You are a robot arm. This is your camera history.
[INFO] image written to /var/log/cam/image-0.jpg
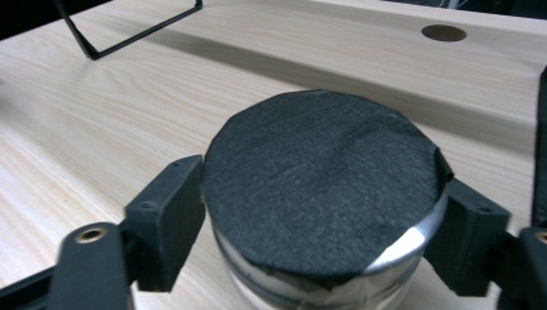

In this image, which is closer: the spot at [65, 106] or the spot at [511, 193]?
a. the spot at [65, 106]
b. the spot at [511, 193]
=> b. the spot at [511, 193]
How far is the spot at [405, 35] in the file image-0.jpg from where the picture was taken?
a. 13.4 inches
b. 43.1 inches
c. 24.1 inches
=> a. 13.4 inches
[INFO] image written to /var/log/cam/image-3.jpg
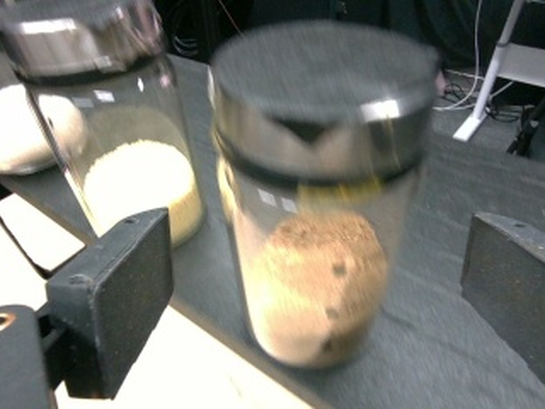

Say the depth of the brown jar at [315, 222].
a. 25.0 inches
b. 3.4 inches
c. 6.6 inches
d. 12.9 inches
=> b. 3.4 inches
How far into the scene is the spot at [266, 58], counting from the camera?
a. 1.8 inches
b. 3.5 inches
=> b. 3.5 inches
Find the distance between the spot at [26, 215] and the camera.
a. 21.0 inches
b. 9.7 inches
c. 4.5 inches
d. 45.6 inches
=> a. 21.0 inches
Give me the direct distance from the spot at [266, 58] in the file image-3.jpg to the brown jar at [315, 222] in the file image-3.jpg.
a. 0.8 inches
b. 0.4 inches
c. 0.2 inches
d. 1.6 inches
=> d. 1.6 inches
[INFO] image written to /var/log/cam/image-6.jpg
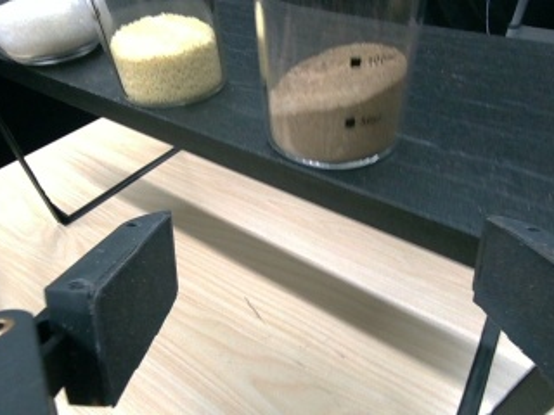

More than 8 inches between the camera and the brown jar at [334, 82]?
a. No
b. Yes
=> a. No
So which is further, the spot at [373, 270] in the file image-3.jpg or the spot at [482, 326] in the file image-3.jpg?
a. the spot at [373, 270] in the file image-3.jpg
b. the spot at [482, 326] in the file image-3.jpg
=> b. the spot at [482, 326] in the file image-3.jpg
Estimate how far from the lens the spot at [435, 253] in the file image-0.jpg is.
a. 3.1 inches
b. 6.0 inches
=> a. 3.1 inches
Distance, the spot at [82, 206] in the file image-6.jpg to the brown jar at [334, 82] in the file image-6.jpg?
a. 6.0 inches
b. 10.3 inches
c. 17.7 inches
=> c. 17.7 inches
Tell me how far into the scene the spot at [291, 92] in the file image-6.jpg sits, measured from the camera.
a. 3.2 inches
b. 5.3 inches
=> b. 5.3 inches
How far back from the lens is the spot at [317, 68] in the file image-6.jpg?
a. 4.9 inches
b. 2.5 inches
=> a. 4.9 inches
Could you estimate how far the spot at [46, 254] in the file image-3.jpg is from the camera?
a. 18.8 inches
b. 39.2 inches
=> a. 18.8 inches
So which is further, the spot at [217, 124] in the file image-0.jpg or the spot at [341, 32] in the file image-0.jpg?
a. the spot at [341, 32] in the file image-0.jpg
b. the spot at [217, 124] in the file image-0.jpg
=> a. the spot at [341, 32] in the file image-0.jpg
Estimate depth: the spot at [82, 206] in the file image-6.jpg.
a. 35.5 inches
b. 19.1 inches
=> b. 19.1 inches
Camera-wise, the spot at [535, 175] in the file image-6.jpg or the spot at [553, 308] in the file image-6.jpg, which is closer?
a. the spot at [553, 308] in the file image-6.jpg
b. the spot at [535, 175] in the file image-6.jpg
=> a. the spot at [553, 308] in the file image-6.jpg
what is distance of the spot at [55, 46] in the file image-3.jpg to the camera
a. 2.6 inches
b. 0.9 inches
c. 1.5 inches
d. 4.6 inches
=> d. 4.6 inches
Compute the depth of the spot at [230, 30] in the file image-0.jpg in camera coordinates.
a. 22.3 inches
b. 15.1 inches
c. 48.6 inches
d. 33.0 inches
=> b. 15.1 inches
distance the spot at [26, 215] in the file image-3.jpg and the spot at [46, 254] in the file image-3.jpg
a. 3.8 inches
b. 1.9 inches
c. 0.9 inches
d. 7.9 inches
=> a. 3.8 inches
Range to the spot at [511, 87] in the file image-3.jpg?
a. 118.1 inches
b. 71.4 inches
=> b. 71.4 inches
